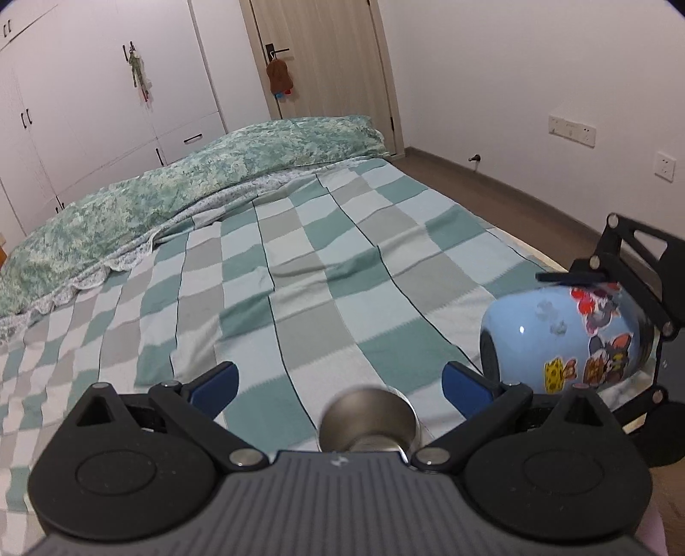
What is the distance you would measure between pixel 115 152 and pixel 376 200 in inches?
73.69

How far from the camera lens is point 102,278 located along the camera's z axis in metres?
0.74

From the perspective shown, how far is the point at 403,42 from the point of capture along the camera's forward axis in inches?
66.38

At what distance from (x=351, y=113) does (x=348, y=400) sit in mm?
2229

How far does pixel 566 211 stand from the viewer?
1239 mm

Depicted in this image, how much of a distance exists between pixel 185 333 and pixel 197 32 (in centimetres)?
194.2

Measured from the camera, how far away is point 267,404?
0.38m

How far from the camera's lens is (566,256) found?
3.857ft

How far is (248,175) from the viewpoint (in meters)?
0.88

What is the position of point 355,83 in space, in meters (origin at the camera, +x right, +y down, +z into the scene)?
(0.094, -1.409, 1.930)

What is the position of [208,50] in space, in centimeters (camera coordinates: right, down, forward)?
(-82.7, -144.5, 145.7)

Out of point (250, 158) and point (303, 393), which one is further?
point (250, 158)

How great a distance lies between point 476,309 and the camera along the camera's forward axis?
41.4 cm

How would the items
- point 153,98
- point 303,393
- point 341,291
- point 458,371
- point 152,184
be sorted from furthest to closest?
point 153,98, point 152,184, point 341,291, point 303,393, point 458,371

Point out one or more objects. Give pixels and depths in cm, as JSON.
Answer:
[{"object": "floral quilt", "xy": [171, 193], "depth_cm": 85.1}, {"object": "bed", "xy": [299, 278], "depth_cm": 56.6}, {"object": "beige door", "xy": [325, 56], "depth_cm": 174.9}]

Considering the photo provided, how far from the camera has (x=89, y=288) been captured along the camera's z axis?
0.72 meters

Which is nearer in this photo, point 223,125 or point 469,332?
point 469,332

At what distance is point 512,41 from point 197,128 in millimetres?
1861
